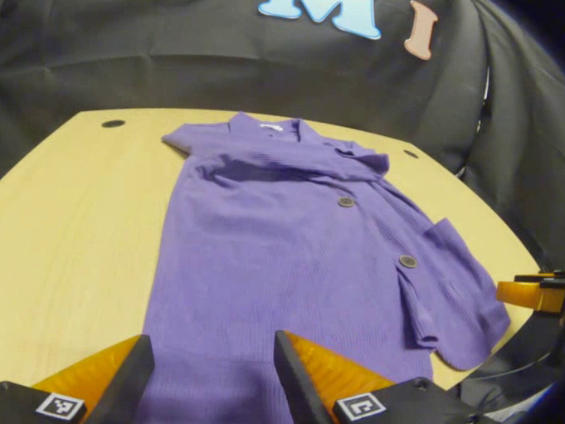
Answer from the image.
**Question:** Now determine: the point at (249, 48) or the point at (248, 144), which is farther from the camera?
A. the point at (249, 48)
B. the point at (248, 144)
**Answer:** A.

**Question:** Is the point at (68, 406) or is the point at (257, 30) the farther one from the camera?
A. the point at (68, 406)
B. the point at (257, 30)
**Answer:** B.

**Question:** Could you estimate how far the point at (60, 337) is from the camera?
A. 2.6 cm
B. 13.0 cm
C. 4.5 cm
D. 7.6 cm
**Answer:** B.

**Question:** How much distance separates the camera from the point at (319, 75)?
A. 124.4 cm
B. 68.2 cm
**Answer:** B.

